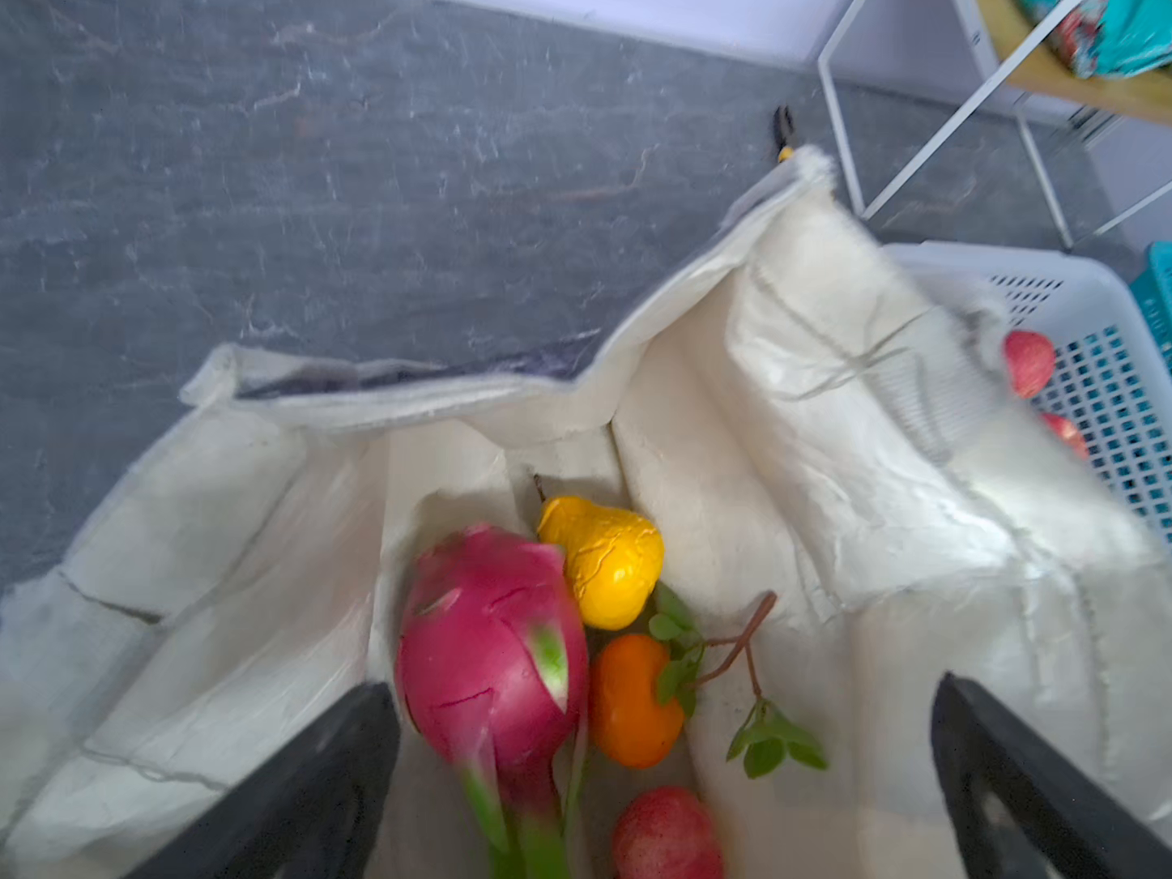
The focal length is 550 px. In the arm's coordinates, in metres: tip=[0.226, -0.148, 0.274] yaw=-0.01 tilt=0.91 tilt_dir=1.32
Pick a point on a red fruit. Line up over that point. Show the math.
Red fruit: pixel (667, 855)
Spot straight below the gripper: (540, 688)
Offset right in the image ≈ 0.073 m
Offset up in the image ≈ -0.072 m
Image right, in the arm's axes = (cos(yaw), sin(yaw)) = (cos(-0.01), sin(-0.01)) = (1.000, -0.010)
Image up, in the arm's axes = (-sin(yaw), cos(yaw)) = (0.010, 1.000)
Move = offset right × image right + offset up × image up = 0.073 × (1.000, -0.010) + (-0.072) × (0.010, 1.000) = (0.072, -0.073) m
Target = tip + move = (0.226, -0.148) + (0.072, -0.073) = (0.298, -0.221) m
Distance to move = √(0.072² + (-0.073)²) = 0.103 m
Lined up before the move (within 0.02 m)? 0.103 ≥ 0.02, so no
